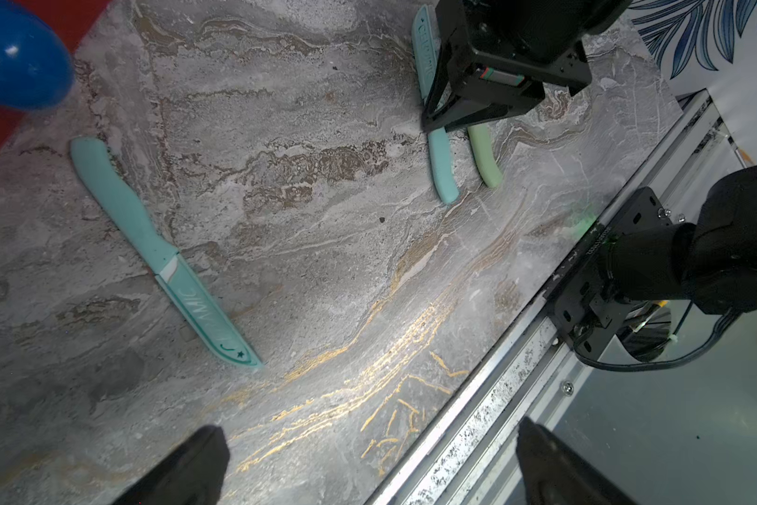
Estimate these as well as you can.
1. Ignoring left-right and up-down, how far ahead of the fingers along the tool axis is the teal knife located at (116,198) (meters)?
0.126
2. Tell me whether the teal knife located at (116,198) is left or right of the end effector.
left
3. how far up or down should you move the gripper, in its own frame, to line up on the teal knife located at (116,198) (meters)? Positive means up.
0.036
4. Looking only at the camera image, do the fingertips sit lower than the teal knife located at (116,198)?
yes
